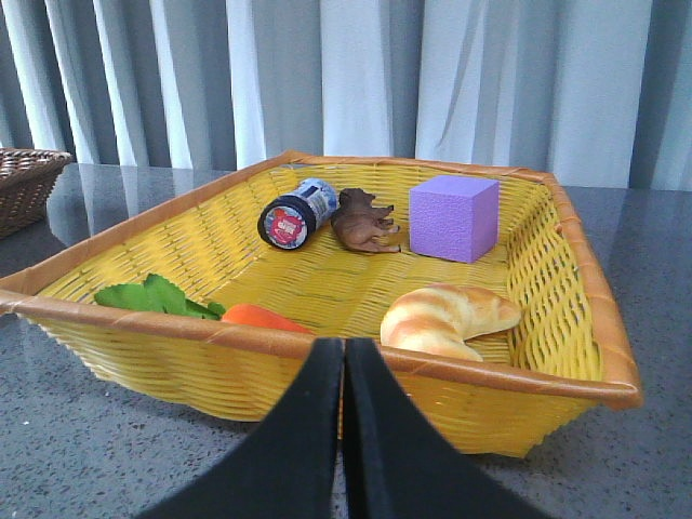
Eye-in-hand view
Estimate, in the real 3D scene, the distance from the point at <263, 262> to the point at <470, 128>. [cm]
38.4 centimeters.
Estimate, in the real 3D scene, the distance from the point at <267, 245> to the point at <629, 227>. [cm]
38.4 centimeters.
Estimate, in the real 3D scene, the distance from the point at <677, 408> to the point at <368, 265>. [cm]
24.3 centimeters.
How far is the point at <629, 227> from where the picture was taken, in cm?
57.1 centimeters.
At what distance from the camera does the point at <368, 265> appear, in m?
0.461 meters.
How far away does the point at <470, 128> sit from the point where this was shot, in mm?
710 millimeters.
